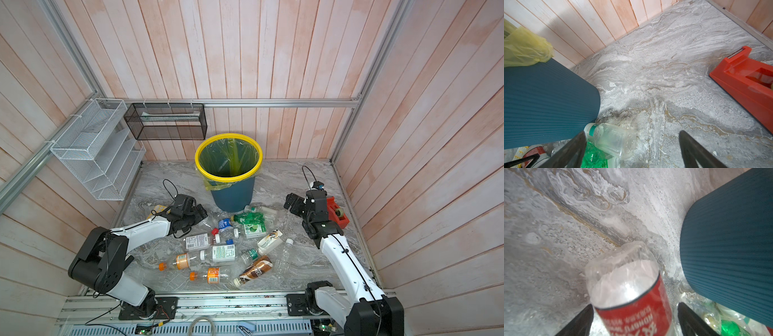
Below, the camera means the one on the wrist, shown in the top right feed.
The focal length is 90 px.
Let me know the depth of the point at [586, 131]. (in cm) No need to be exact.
28 cm

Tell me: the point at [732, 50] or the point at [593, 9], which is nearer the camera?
The point at [732, 50]

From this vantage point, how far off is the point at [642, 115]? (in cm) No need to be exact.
27 cm

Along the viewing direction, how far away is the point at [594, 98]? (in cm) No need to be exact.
33 cm

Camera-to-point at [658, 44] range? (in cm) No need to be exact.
35 cm

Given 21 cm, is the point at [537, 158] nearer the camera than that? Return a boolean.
False

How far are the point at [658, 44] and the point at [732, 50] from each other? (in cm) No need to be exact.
20 cm

